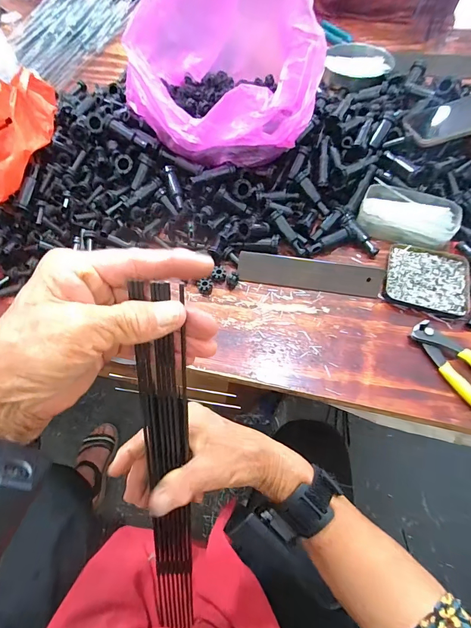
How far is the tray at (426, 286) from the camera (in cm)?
44.8
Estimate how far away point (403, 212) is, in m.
0.46
